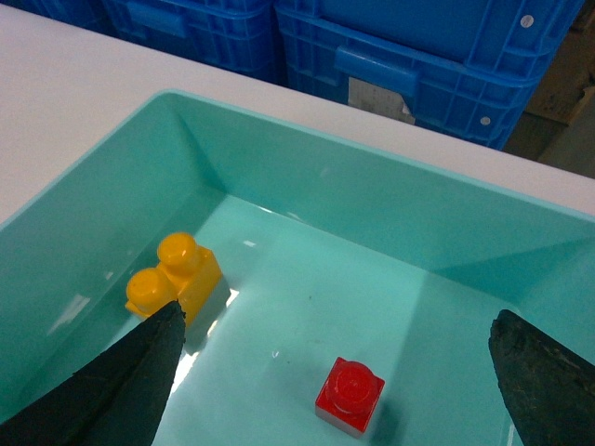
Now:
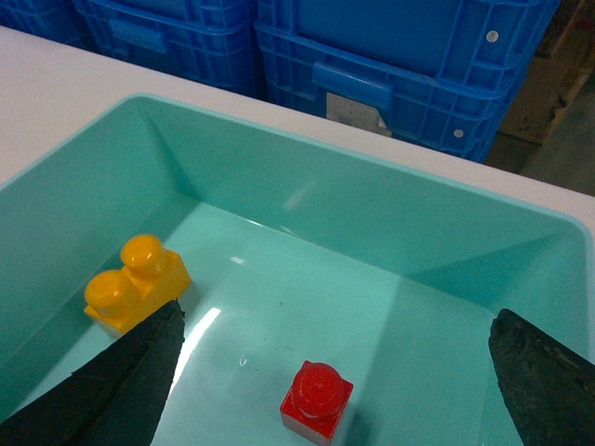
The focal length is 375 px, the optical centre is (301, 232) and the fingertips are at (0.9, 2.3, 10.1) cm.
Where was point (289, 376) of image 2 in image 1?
[320, 369]
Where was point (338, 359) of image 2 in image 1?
[367, 353]
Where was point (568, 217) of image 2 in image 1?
out of view
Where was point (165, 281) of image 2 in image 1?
[199, 276]
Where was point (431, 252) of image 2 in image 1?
[459, 250]
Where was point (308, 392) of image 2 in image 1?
[343, 390]
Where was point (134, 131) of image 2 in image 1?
[162, 126]
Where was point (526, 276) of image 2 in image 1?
[556, 277]
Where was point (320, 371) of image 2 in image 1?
[354, 369]
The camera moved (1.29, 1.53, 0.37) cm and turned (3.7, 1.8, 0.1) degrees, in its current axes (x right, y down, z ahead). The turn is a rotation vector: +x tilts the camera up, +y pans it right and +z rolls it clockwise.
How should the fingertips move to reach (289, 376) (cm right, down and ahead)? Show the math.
Same point in image 1: (320, 369)
Lens distortion: small
Corrected for the turn = (320, 369) rotated by (-3.7, -1.8, -0.1) degrees = (309, 397)
Shift in y = 397 - 376 = 21 px
Pixels from centre = 397 - 232 = 165 px
Depth = (focal length × move down - pixels from centre × move ahead) / shift = (375 × 1.53 - 165 × 0.37) / 21 = (573.75 - 61.05) / 21 = 512.7 / 21 = 24.4 cm
Right of the camera = (x - centre x) × depth / focal length = (289 - 301) × 24.4 / 375 = -0.8 cm
Down from the camera = (y - centre y) × depth / focal length = (376 - 232) × 24.4 / 375 = 9.4 cm
From the fingertips = (right, down, depth) - fingertips = (-0.8, 9.4, 24.4) - (0.9, 2.3, 10.1) = (-1.7, 7.1, 14.3) cm
Would the fingertips close on that exact spot? no
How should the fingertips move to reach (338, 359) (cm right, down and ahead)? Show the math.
Same point in image 1: (367, 353)
Lens distortion: small
Corrected for the turn = (367, 353) rotated by (-3.7, -1.8, -0.1) degrees = (357, 380)
Shift in y = 380 - 359 = 21 px
Pixels from centre = 380 - 232 = 148 px
Depth = (focal length × move down - pixels from centre × move ahead) / shift = (375 × 1.53 - 148 × 0.37) / 21 = (573.75 - 54.76) / 21 = 518.99 / 21 = 24.7 cm
Right of the camera = (x - centre x) × depth / focal length = (338 - 301) × 24.7 / 375 = 2.4 cm
Down from the camera = (y - centre y) × depth / focal length = (359 - 232) × 24.7 / 375 = 8.4 cm
From the fingertips = (right, down, depth) - fingertips = (2.4, 8.4, 24.7) - (0.9, 2.3, 10.1) = (1.5, 6.1, 14.6) cm
Would the fingertips close on that exact spot? no
